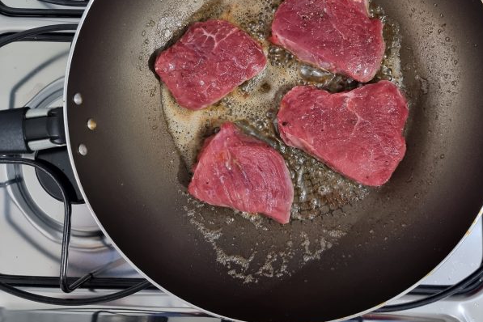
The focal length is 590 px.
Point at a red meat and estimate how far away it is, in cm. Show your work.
Position in the image: (331, 30)
Edges: (279, 6), (383, 53)
Span in pixels = √((383 − 279)² + (53 − 6)²) = 114 px
Actual span ≈ 8.1 cm
Depth = focal length × actual span ÷ span in pixels = 590 × 8.1 ÷ 114 = 41.9 cm
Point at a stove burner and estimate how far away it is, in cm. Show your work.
Position in the image: (65, 167)
Edges: (47, 149), (73, 203)
Span in pixels = √((73 − 47)² + (203 − 149)²) = 60 px
Actual span ≈ 4.3 cm
Depth = focal length × actual span ÷ span in pixels = 590 × 4.3 ÷ 60 = 42.3 cm
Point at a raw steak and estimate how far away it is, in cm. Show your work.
Position in the image: (348, 129)
Edges: (278, 112), (404, 141)
Span in pixels = √((404 − 278)² + (141 − 112)²) = 129 px
Actual span ≈ 9.2 cm
Depth = focal length × actual span ÷ span in pixels = 590 × 9.2 ÷ 129 = 42.1 cm
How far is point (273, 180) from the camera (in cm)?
41.7
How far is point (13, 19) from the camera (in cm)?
42.8
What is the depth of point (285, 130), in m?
0.418
